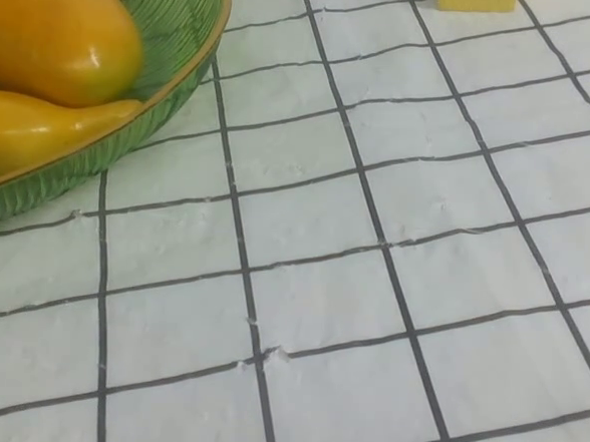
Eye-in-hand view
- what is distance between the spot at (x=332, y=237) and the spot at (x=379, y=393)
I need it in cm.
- 6.9 cm
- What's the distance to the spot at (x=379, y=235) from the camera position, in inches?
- 12.4 in
